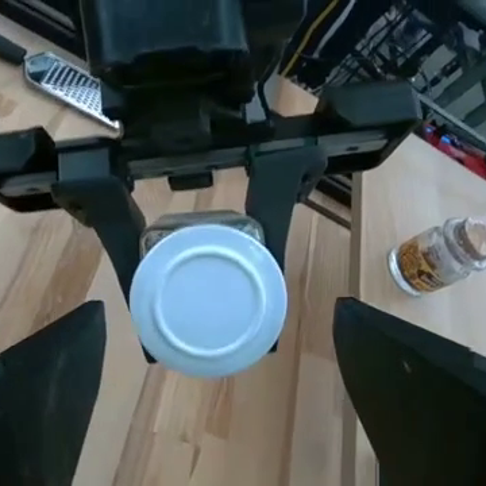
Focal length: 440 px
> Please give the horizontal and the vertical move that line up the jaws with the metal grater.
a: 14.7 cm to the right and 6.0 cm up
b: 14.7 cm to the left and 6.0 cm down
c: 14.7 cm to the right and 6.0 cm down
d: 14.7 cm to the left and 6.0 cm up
d
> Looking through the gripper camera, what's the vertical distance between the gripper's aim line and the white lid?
0.2 cm up.
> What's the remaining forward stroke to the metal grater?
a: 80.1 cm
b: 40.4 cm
b
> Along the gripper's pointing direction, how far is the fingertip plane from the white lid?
1.5 cm.
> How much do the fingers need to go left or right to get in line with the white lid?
0.4 cm to the left.
